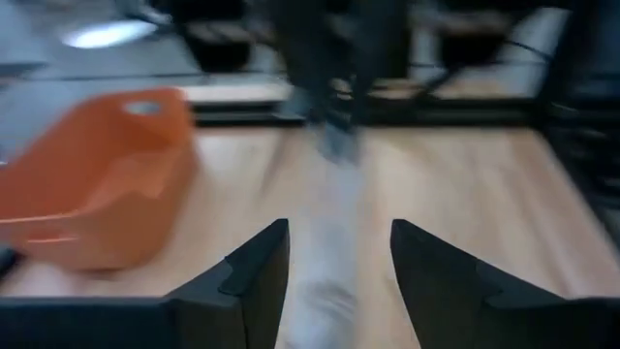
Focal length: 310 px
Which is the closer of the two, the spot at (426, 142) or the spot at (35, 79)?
the spot at (426, 142)
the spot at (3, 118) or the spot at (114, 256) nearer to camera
the spot at (114, 256)
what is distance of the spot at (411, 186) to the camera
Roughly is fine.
45 centimeters
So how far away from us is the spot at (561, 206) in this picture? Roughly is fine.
40 centimeters
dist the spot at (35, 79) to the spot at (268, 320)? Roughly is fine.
420 centimeters
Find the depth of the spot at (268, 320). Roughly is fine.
8 centimeters
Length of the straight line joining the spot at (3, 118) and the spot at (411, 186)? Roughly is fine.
337 centimeters
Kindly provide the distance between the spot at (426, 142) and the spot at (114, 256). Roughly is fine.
47 centimeters
